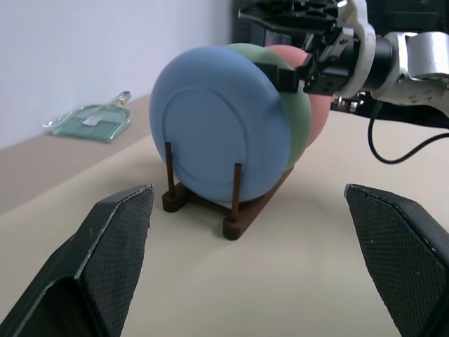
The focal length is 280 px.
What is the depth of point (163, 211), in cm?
37.3
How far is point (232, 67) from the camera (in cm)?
26.3
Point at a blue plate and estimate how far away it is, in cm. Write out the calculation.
Pixel: (217, 108)
Edge pixels: (172, 61), (269, 189)
Apparent size = √((269 − 172)² + (189 − 61)²) = 161 px
Real size ≈ 17.3 cm
Depth = focal length × real size ÷ apparent size = 280 × 17.3 ÷ 161 = 30.1 cm
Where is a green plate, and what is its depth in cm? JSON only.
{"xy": [297, 103], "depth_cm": 31.5}
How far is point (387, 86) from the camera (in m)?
0.266
